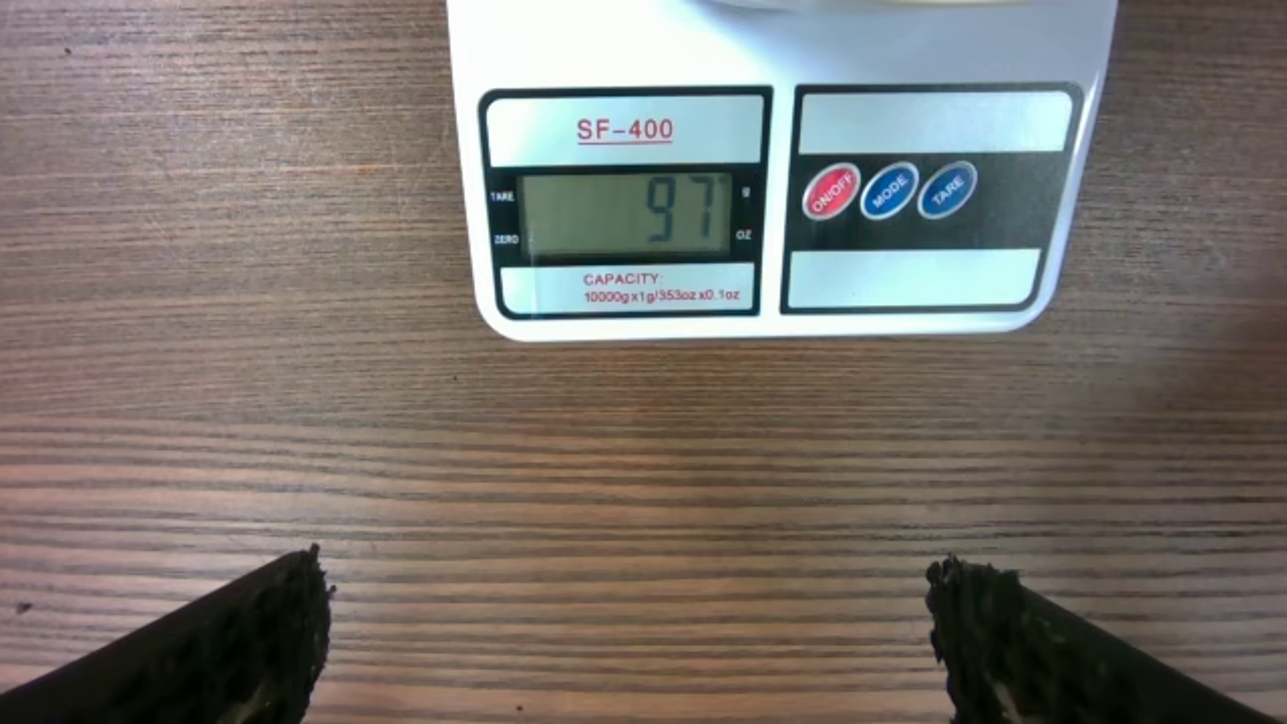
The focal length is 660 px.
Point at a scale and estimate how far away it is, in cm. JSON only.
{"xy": [775, 202], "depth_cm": 16.0}
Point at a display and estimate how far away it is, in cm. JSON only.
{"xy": [628, 212], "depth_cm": 16.0}
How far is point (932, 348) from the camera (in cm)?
19.1
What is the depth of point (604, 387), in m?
0.193
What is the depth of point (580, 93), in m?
0.150
